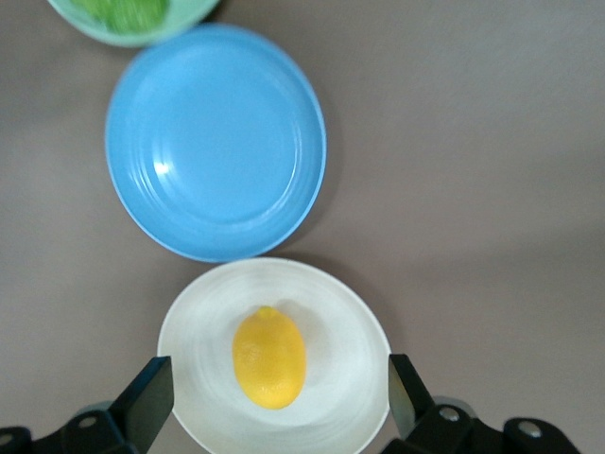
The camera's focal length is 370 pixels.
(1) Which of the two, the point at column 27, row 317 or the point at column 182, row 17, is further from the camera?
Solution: the point at column 27, row 317
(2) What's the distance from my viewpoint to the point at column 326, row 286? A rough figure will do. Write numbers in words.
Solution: three hundred twenty-six millimetres
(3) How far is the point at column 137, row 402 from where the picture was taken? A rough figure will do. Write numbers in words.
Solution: one hundred eighteen millimetres
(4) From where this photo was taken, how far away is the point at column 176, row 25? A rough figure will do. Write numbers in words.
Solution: three hundred four millimetres
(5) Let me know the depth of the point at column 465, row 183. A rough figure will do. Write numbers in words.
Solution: three hundred eleven millimetres
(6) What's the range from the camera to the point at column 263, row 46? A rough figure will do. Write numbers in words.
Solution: two hundred ninety-seven millimetres
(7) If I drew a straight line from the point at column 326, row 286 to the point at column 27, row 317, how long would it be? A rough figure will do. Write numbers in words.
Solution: three hundred thirty-six millimetres
